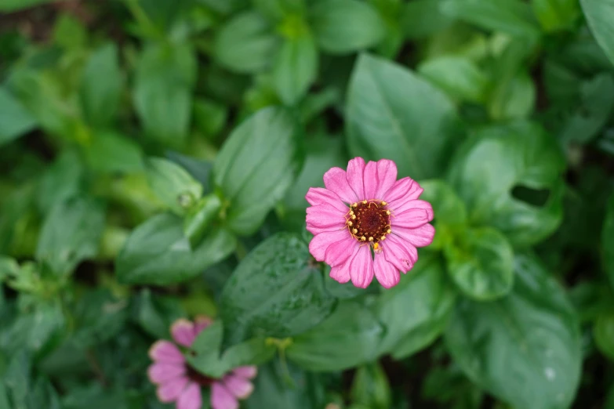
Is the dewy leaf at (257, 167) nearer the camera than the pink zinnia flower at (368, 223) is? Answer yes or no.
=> no
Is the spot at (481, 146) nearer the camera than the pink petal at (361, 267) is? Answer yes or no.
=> no
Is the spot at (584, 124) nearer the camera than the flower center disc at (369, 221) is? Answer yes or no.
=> no
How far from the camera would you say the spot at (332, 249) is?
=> 12.2 inches
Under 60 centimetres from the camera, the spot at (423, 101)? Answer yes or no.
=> yes
